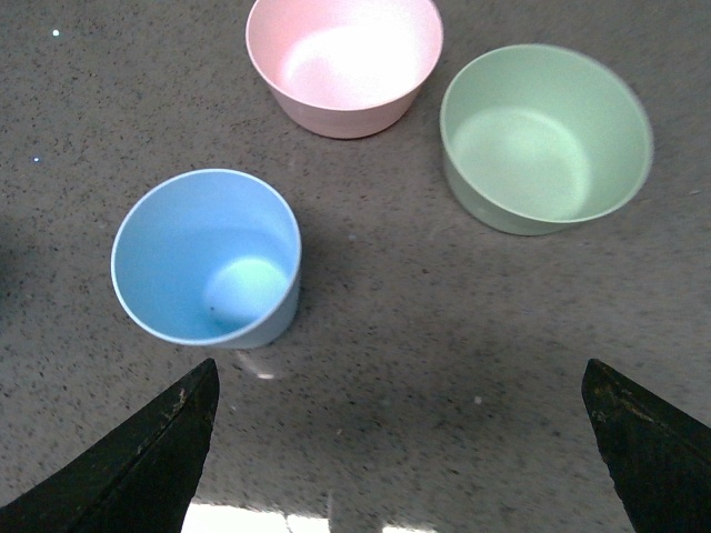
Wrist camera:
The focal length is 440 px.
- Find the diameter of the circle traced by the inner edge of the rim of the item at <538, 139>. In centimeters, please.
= 11.1
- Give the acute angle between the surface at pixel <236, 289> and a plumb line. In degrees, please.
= 87
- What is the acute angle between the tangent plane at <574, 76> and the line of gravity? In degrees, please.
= 22
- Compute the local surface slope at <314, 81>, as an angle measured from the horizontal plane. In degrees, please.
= 5
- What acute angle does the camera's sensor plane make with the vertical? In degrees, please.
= 70
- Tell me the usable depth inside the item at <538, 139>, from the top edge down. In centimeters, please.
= 4.5
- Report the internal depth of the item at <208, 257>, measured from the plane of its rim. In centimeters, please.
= 7.9
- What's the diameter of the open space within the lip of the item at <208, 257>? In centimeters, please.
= 7.2
